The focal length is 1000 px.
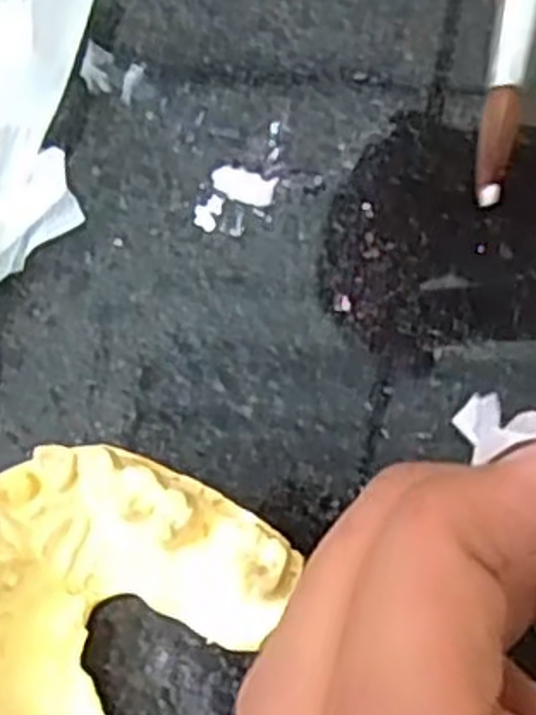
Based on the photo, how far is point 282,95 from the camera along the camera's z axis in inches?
8.72

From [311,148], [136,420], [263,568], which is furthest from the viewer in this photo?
[311,148]

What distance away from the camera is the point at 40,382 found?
0.656 ft

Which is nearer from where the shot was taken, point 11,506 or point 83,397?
point 11,506

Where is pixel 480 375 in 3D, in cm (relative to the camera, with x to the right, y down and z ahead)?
(4.2, 0.4, 20.0)

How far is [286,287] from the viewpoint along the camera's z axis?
8.13 inches

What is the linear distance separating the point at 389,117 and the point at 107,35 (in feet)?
0.218

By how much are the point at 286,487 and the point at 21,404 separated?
0.055 m

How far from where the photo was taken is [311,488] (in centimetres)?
19.3

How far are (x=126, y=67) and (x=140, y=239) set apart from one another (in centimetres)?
4.2

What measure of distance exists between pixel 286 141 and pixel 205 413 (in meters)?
0.063

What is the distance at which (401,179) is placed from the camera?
0.704 feet

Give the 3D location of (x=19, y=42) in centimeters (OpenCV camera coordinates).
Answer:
(-5.1, -6.5, 20.5)

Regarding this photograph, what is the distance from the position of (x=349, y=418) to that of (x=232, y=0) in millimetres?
102

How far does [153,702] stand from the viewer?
18.0cm

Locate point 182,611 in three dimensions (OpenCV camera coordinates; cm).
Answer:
(-1.5, 4.4, 17.4)

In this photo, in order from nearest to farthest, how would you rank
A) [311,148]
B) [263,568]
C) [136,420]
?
[263,568]
[136,420]
[311,148]

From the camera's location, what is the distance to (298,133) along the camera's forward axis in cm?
21.8

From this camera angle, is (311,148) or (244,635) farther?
(311,148)

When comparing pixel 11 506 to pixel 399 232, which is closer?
pixel 11 506

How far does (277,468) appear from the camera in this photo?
194 millimetres

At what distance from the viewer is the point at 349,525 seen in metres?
0.119

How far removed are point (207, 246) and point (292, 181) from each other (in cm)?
2.4
